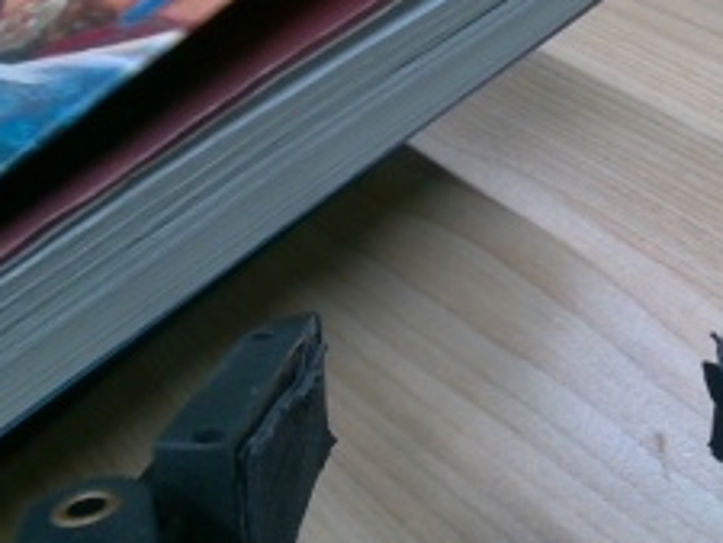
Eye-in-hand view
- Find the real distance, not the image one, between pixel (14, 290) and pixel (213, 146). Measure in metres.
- It's about 0.030 m.
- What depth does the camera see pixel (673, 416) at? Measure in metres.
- Looks like 0.137 m.
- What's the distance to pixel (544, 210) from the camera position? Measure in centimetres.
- 17.6 cm from the camera.
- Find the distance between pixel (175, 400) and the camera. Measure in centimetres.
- 16.0 cm from the camera.
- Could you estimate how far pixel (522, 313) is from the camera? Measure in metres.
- The depth is 0.159 m.
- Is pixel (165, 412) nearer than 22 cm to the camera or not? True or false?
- true
